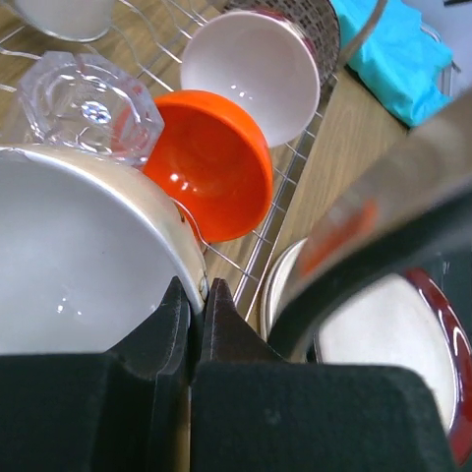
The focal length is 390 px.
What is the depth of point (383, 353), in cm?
34.6
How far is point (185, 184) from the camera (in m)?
0.288
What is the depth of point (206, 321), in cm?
10.3
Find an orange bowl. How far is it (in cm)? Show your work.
Location: (209, 159)
Edges: (157, 97), (262, 220)
Apparent span = √((262 - 157)² + (220 - 97)²) = 162 px
Actual span ≈ 10.6 cm
Depth = focal length · actual span / apparent span = 390 · 10.6 / 162 = 25.5 cm
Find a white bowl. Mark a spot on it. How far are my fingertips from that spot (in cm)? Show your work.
Where the fingertips would meet: pixel (203, 289), depth ≈ 14.9 cm
White bowl: pixel (247, 58), depth ≈ 30.5 cm
Ahead = object depth - fingertip depth = 30.5 - 14.9 = 15.6 cm
Right of the fingertips ≈ 2.8 cm
Down from the fingertips ≈ -16.4 cm
Total distance = √(ahead² + right² + down²) = √(15.6² + 2.8² + (-16.4)²) = 22.8 cm
